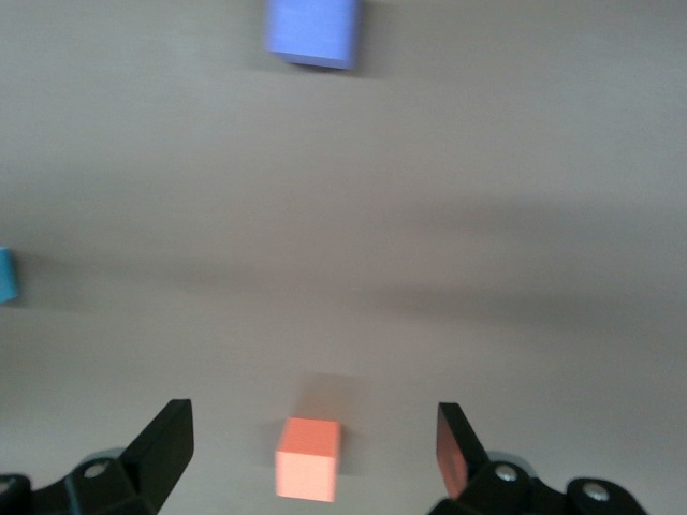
Query: For this image, is the camera closer to the purple block at (310, 30) or not, when compared with the orange block at (308, 460)? Answer yes or no.
Result: Yes
Query: How far away does the surface at (349, 344) sit from the point where this was shot?
Result: Around 46.6 centimeters
Query: How far off is the surface at (222, 199) from whoever took this picture?
Result: Around 42.5 centimeters
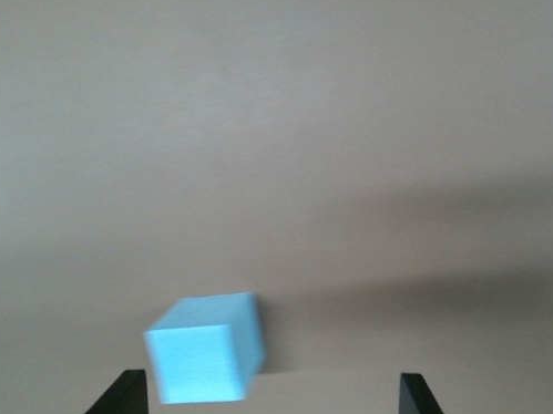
Query: For this image, is the camera closer to the blue block at (205, 348) or not, when compared with the surface at (143, 199)? Answer yes or no.
Result: Yes
Query: How far away does the surface at (523, 303) sit from the point where this was shot?
Result: Around 30.4 centimeters
Query: How far off is the surface at (16, 149) from whoever took this picture?
Result: Around 36.6 centimeters
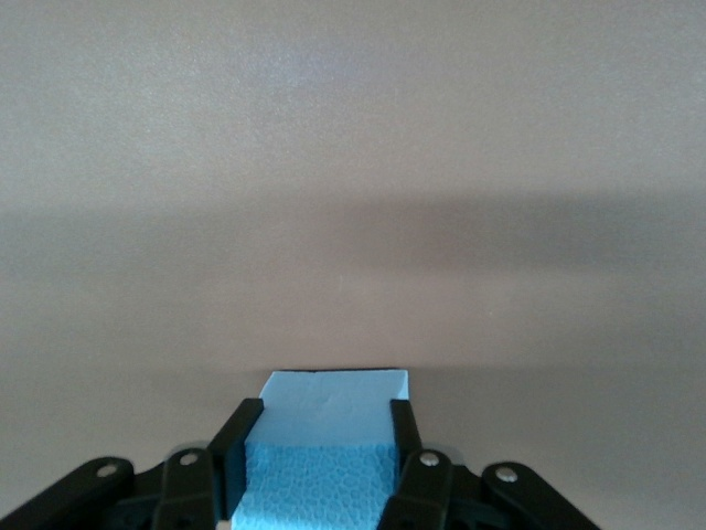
Query: For this image, is the camera closer to the surface at (398, 98) or not, when compared with the surface at (265, 350)? Answer yes or no.
Result: Yes
Query: How far away does the light blue block at (333, 395) sit from the point where this was shot?
Result: Around 17.1 centimeters
Query: How far off is the surface at (478, 32) from whoever took this picture?
Result: Around 15.4 centimeters
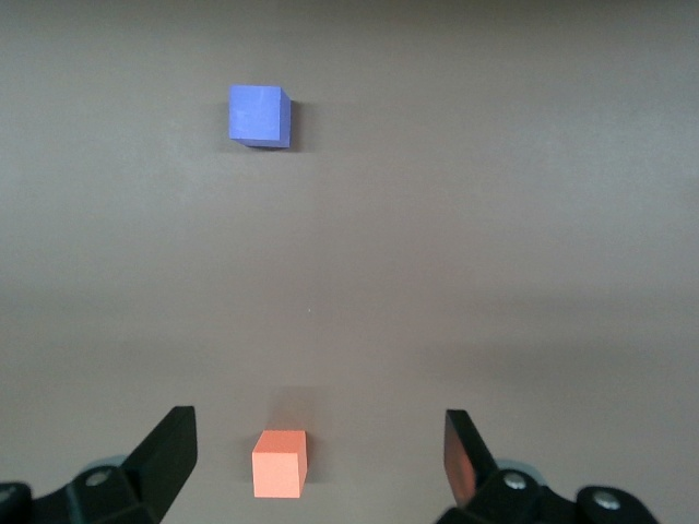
Query: How far away does the purple block at (259, 115) sit from the point where this was shot?
Result: Around 48.5 centimeters
Query: How far off is the orange block at (281, 464) from whoever took this picture?
Result: Around 54.4 centimeters
